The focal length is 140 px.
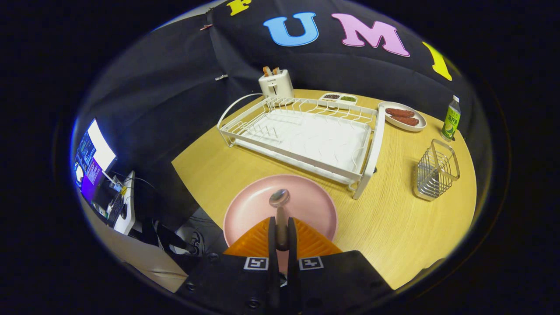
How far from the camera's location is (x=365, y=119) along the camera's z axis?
0.370 m

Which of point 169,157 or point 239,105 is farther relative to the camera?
point 239,105

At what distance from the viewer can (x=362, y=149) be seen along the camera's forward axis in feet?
0.957

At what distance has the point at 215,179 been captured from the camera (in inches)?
12.84

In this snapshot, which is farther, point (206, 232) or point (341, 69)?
point (206, 232)

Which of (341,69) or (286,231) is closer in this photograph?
(286,231)

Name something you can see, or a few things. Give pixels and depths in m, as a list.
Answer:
- pink plate (307, 210): 0.214 m
- bench (393, 227): 0.158 m
- empty dish rack (306, 135): 0.368 m

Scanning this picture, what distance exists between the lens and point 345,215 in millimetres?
203

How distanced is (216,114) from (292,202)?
908 mm

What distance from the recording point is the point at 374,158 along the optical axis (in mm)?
161

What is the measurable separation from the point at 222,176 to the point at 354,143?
33.3 cm

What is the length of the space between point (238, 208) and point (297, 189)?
0.112 m

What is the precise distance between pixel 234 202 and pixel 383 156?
1.096ft

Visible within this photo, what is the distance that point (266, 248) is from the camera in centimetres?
8.4

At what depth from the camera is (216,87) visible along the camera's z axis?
2.495ft

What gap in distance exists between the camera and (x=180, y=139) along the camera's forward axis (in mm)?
719

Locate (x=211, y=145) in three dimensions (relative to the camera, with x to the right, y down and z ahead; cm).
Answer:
(-24.8, -7.0, 44.8)

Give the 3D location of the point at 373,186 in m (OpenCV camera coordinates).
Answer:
(0.169, 0.051, 0.229)
